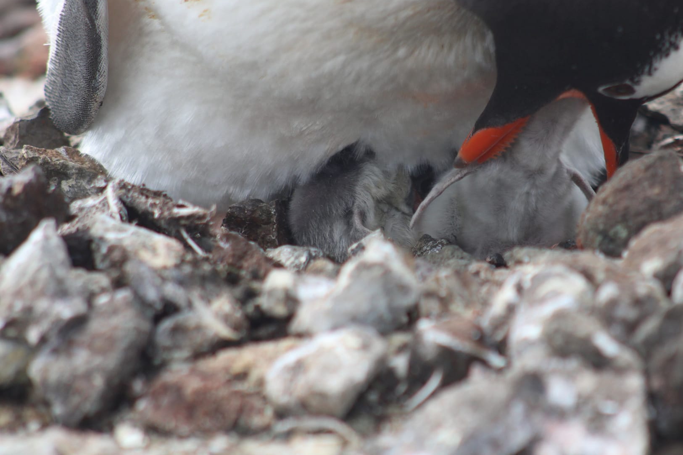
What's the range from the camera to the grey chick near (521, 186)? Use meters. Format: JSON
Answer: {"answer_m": 0.641}
